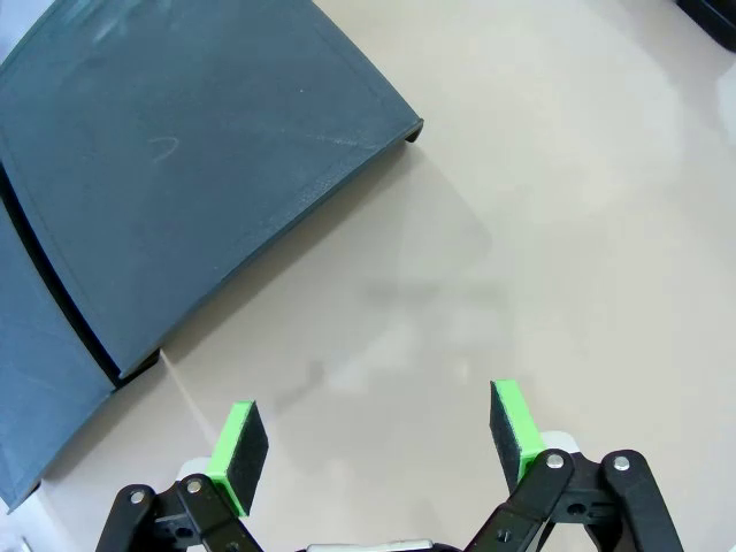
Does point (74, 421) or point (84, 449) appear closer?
point (74, 421)

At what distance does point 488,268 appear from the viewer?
241mm

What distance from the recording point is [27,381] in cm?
20.5

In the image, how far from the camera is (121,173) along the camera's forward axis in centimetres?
19.5

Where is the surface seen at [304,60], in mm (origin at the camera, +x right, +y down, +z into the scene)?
(-34, -113, 189)

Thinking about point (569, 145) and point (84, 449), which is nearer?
point (569, 145)

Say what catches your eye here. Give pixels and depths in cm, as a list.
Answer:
- stand (185, 173): 19.5 cm

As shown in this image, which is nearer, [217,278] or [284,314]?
[217,278]

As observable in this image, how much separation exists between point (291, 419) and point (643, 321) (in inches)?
9.05

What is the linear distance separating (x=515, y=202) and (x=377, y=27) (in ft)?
0.540

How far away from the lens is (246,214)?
0.197m

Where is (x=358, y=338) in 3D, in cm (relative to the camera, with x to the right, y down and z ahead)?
(-0.8, 3.3, 24.9)

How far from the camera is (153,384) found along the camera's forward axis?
270mm

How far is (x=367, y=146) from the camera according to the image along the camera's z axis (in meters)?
0.194

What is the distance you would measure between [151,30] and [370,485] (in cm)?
30.2

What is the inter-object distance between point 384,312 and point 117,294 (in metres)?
0.156

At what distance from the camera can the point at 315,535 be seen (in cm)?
24.1

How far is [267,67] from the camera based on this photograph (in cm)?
18.9
